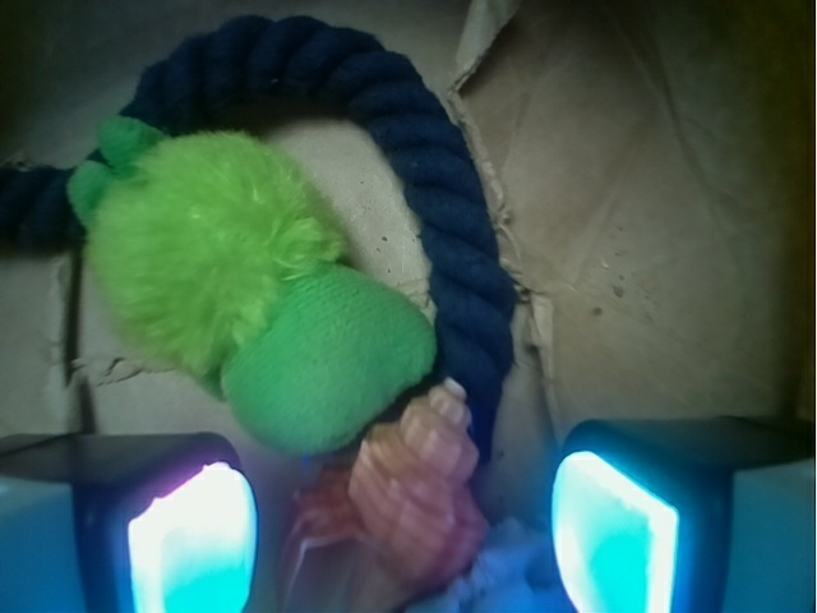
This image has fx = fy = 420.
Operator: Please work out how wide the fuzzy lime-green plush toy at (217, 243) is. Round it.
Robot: Best guess: 4 centimetres.
